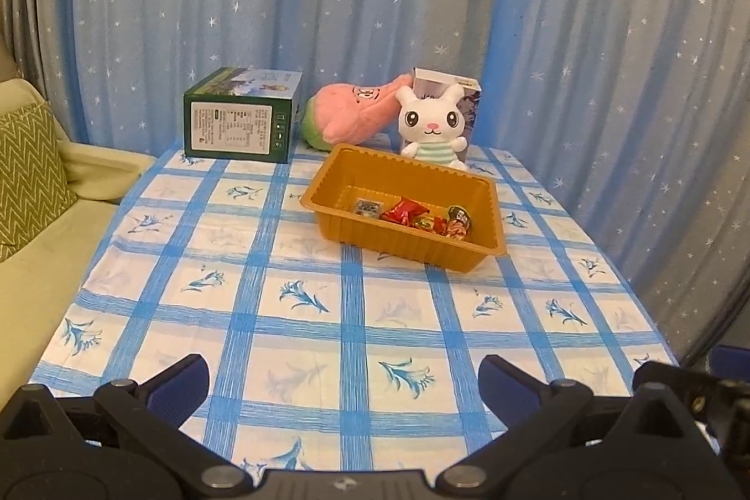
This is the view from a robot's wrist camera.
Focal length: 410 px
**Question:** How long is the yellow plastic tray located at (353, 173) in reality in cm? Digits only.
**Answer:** 27.4

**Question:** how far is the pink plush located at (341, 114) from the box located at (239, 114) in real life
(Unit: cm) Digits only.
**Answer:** 19.4

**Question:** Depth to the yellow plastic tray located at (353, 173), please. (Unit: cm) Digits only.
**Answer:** 69.0

